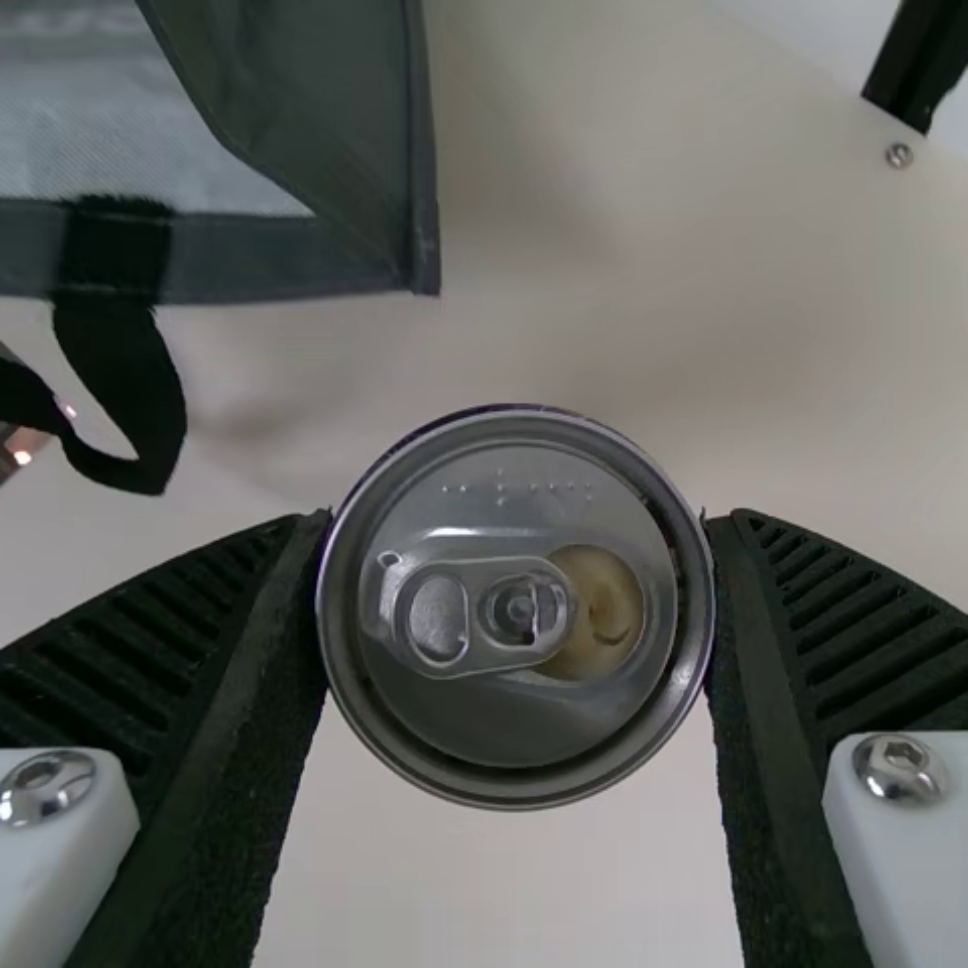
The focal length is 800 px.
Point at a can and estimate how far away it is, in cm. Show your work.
Position in the image: (515, 593)
Edge pixels: (516, 406), (516, 809)
Size in pixels = 809 − 406 = 403 px
Real size ≈ 5.4 cm
Distance = focal length × real size ÷ size in pixels = 800 × 5.4 ÷ 403 = 10.7 cm
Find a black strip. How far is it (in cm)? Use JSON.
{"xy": [934, 39], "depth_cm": 35.5}
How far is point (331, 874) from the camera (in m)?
0.316
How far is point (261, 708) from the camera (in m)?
0.084
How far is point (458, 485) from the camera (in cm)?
11.0
